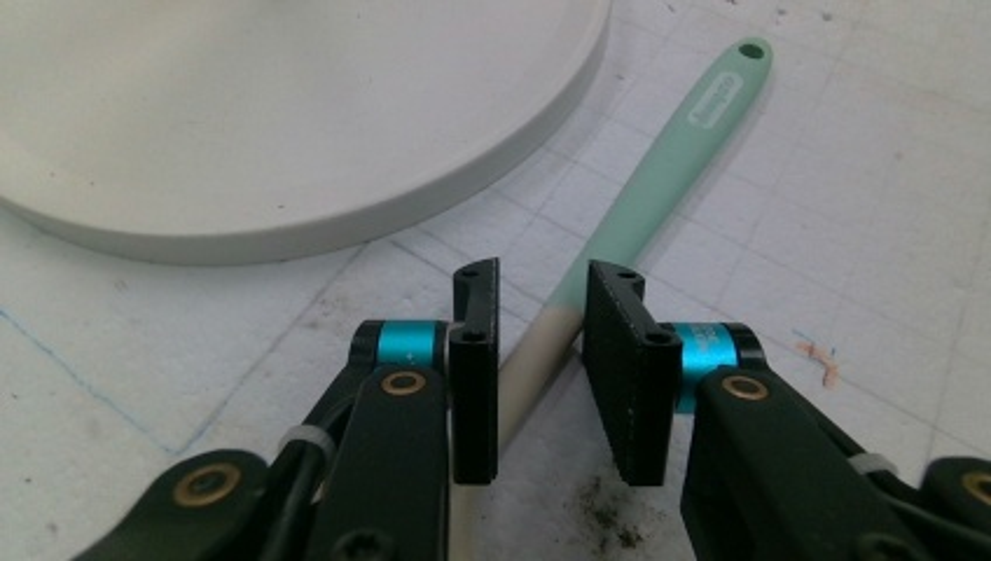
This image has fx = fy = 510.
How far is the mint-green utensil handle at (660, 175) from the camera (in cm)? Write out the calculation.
Real size ≈ 1.3 cm
Edges: (641, 162), (682, 192)
Apparent size = √((682 − 641)² + (192 − 162)²) = 51 px
Distance from the camera = focal length × real size ÷ apparent size = 510 × 1.3 ÷ 51 = 13.0 cm
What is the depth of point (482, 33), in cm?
14.3
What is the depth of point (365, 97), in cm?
13.3
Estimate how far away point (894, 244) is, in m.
0.12
